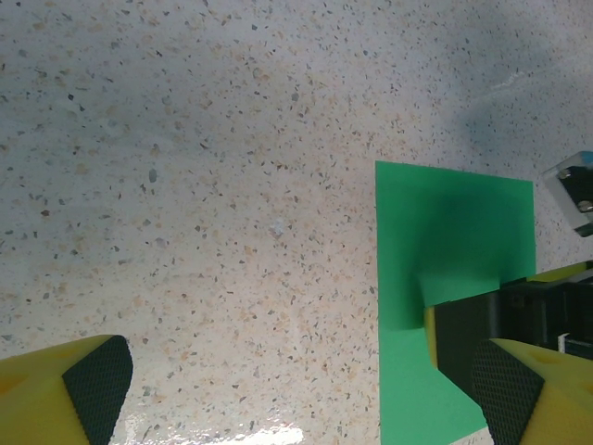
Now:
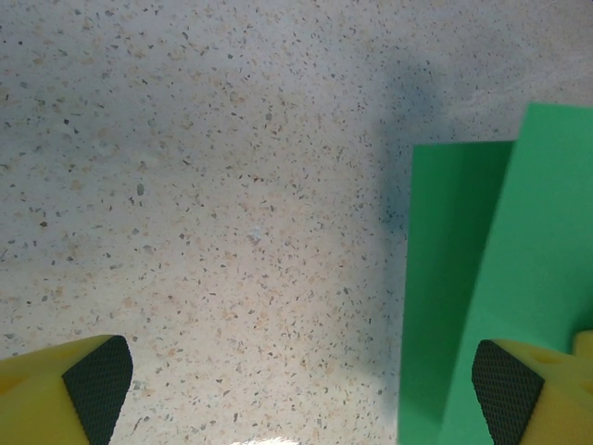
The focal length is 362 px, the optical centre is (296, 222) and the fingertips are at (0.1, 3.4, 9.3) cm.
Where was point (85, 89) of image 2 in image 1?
[92, 60]
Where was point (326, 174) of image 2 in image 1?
[355, 162]
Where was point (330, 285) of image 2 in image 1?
[355, 283]
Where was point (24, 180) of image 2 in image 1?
[23, 163]
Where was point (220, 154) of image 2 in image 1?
[241, 137]
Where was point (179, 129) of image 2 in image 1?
[196, 108]
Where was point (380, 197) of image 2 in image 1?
[411, 189]
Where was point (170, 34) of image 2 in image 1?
[189, 0]
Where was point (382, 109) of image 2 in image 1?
[416, 92]
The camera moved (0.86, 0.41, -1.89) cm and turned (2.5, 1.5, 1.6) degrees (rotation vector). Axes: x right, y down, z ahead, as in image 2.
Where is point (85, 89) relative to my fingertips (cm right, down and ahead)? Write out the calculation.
Same point in image 1: (92, 60)
Lens distortion: small
Corrected for the turn = (92, 60) rotated by (-2.5, -1.5, -1.6) degrees = (79, 82)
Disparity in y = 82 − 89 = -7 px, too small to triangulate
Estimated depth ≈ 16.2 cm
Right of the camera ≈ -9.6 cm
Down from the camera ≈ -6.0 cm
Offset = (right, down, depth) − fingertips = (-9.6, -6.0, 16.2) − (0.1, 3.4, 9.3) = (-9.7, -9.4, 6.9) cm
Between the fingers? no
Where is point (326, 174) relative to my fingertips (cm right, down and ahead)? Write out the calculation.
Same point in image 1: (355, 162)
Lens distortion: small
Corrected for the turn = (355, 162) rotated by (-2.5, -1.5, -1.6) degrees = (344, 177)
Disparity in x = 344 − 326 = 18 px
Pixels from centre = 344 − 296 = 48 px
Depth = (focal length × move right − pixels from centre × move ahead) / disparity = (362 × 0.86 − 48 × (-1.89)) / 18 = (311.32 − (-90.72)) / 18 = 402.04 / 18 = 22.3 cm
Right of the camera = (x − centre x) × depth / focal length = (326 − 296) × 22.3 / 362 = 1.8 cm
Down from the camera = (y − centre y) × depth / focal length = (174 − 222) × 22.3 / 362 = -3.0 cm
Offset = (right, down, depth) − fingertips = (1.8, -3.0, 22.3) − (0.1, 3.4, 9.3) = (1.7, -6.4, 13.0) cm
Between the fingers? no
